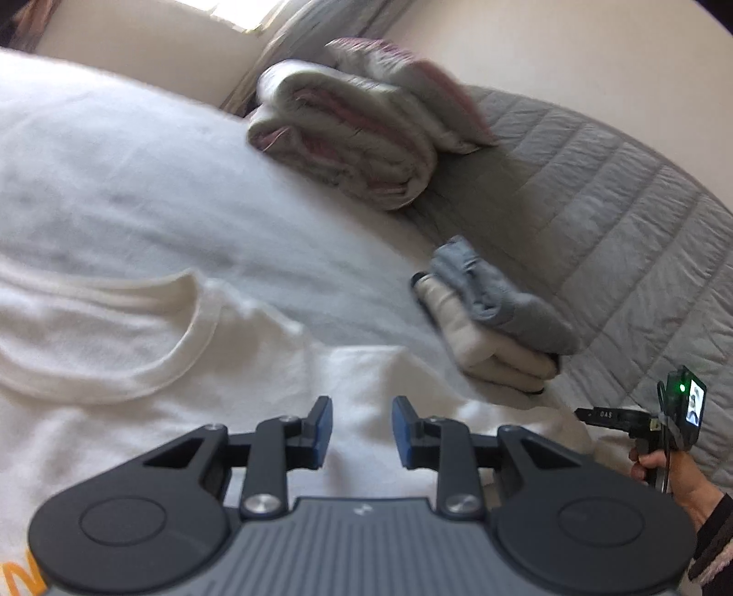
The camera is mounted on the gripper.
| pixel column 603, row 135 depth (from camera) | 0.682 m |
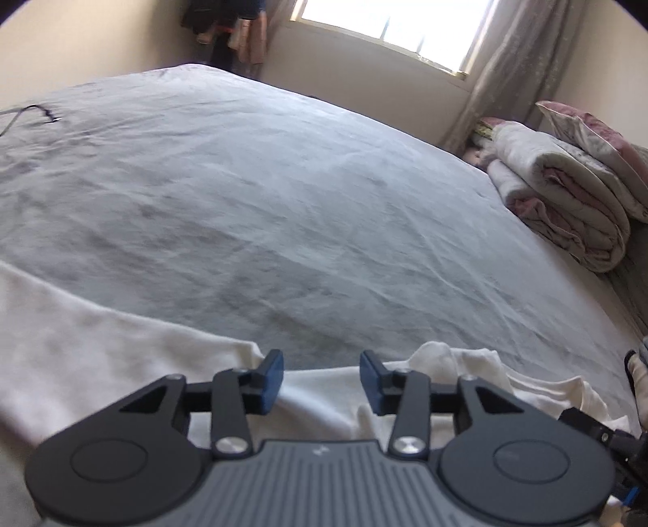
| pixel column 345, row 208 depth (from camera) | 0.359 m |
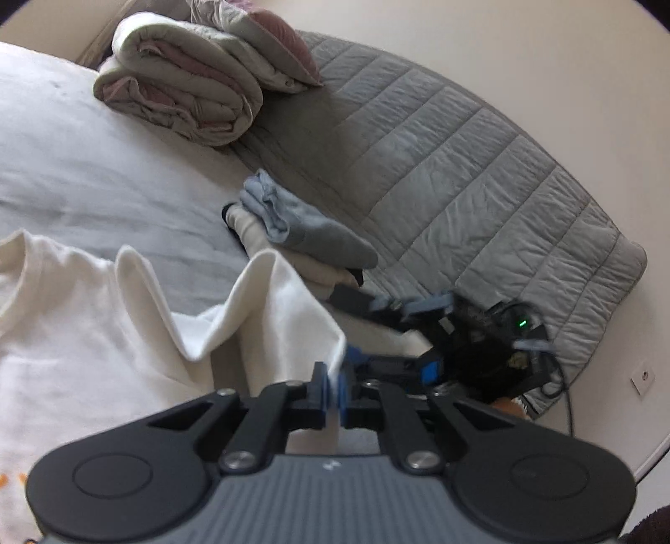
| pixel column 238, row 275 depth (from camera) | 0.359 m |
